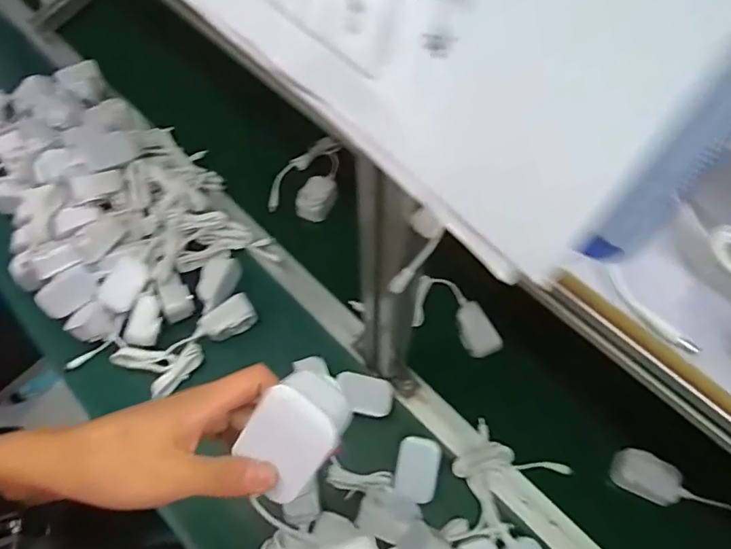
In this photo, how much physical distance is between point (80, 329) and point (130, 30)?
65.4cm

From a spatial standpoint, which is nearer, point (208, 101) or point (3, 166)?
point (3, 166)

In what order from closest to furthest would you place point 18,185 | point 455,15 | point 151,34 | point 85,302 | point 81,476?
point 455,15 < point 81,476 < point 85,302 < point 18,185 < point 151,34

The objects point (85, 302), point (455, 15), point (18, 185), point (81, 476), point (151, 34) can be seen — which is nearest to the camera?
point (455, 15)

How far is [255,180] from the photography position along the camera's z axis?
4.085ft

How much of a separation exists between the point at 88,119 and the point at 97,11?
33.8 centimetres

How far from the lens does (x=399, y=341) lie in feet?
2.097

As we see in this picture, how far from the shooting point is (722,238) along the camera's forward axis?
0.947ft

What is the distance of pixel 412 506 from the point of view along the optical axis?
23.01 inches

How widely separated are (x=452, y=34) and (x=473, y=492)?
61.0cm

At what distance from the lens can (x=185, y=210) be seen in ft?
2.491

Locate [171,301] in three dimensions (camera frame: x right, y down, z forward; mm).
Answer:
(-258, 36, 705)

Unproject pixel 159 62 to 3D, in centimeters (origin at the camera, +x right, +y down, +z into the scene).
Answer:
(-41.4, -42.7, 106.5)

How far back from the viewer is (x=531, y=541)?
0.573 metres

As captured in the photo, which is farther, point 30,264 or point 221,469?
point 30,264

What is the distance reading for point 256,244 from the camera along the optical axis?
0.772m

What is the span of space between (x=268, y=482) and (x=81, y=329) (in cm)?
51.2

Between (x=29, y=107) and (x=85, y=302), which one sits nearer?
(x=85, y=302)

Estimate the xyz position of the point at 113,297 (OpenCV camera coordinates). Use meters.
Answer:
(-0.330, 0.030, 0.692)

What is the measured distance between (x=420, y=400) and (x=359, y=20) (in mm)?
616

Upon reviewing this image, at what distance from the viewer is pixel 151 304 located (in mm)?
700

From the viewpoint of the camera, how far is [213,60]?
1084 millimetres

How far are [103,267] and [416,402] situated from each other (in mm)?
449
